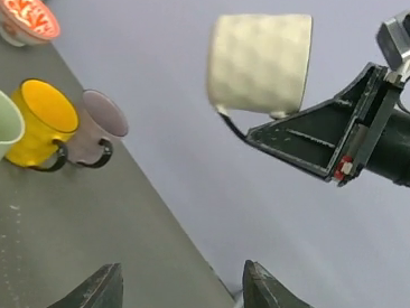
Query: What does the mug @ x=260, y=61 measure across? Round it. Tell me briefly.
Result: Looks like 8cm.
